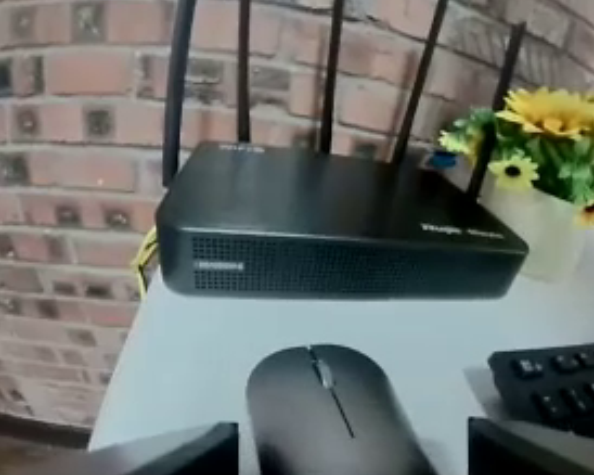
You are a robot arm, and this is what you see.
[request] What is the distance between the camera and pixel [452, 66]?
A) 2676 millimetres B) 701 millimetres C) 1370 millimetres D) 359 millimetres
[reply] D
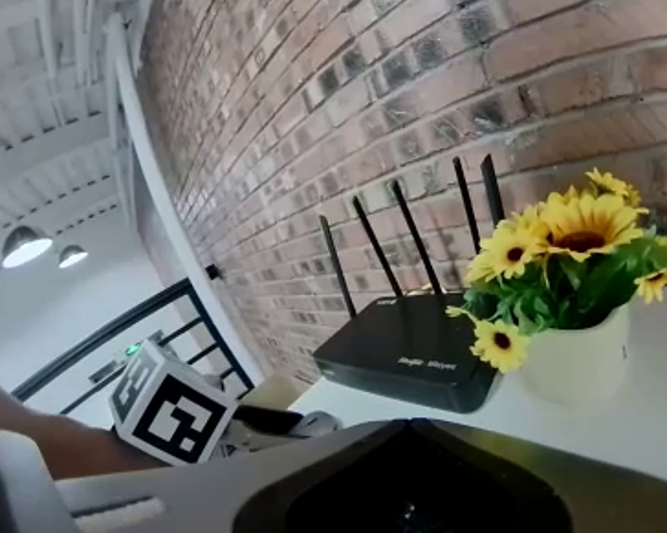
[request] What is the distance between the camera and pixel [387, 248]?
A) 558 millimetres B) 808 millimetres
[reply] A
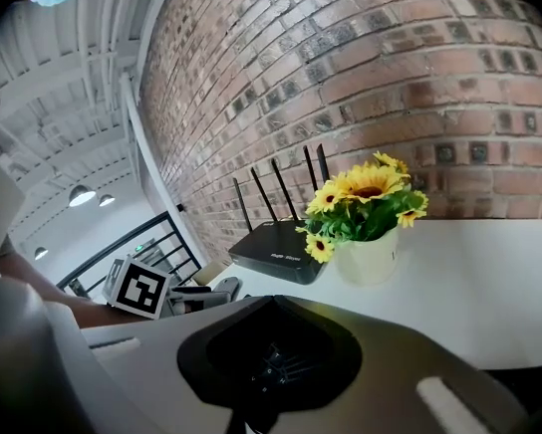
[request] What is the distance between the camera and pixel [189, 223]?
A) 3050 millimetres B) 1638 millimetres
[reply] B
